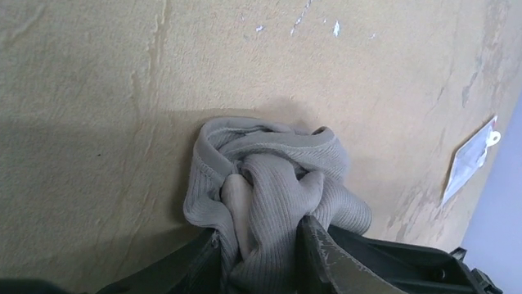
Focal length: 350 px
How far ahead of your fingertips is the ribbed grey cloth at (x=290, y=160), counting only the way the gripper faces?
0.023 metres.

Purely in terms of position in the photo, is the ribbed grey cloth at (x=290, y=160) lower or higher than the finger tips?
Higher.

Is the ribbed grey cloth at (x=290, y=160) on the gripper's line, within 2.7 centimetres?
Yes.

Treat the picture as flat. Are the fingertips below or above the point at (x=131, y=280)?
Above.

